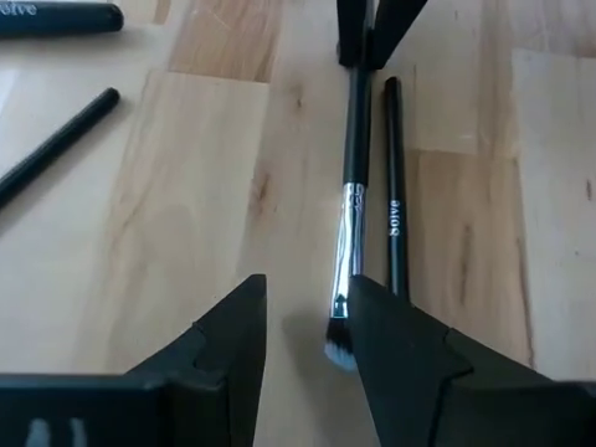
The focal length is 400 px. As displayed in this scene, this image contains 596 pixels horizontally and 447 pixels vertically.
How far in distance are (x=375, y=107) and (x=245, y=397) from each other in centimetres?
10.8

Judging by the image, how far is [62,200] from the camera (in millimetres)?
123

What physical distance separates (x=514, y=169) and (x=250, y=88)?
9.4 centimetres

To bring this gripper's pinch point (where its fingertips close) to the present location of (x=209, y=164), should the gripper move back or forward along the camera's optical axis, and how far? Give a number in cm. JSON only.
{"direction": "forward", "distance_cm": 2.0}

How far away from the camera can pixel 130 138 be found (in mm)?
132

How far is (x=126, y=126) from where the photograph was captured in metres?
0.133

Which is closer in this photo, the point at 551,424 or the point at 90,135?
the point at 551,424

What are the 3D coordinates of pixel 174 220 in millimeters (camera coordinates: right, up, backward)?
(-38, 1, -123)

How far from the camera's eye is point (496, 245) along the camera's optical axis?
0.416 feet

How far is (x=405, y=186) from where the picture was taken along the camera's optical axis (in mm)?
132

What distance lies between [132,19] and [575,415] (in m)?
0.171

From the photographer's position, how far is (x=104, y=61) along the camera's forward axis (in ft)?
0.465

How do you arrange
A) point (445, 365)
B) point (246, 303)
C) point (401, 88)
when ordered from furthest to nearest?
point (401, 88), point (246, 303), point (445, 365)

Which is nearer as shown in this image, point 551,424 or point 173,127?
point 551,424

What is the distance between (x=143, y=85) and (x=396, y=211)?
3.83 inches

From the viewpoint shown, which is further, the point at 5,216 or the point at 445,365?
the point at 5,216

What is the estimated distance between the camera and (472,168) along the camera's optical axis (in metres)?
0.136

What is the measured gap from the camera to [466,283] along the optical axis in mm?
122

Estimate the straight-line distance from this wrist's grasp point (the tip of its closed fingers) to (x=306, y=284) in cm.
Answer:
1.0

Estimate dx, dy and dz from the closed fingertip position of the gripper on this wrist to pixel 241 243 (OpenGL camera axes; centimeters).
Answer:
(-2.2, 1.4, -1.2)

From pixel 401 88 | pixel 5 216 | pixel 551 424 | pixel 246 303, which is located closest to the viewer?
pixel 551 424

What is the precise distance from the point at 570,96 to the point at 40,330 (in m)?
0.191

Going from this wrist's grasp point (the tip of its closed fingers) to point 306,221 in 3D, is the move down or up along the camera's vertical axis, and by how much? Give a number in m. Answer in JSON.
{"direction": "up", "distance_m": 0.020}

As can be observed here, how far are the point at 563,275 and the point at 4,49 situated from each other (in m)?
0.204

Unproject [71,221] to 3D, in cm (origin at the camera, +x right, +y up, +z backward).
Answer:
(-7.0, 0.1, -12.1)

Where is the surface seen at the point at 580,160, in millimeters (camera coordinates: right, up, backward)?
(95, 21, -139)

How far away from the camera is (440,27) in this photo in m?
0.156
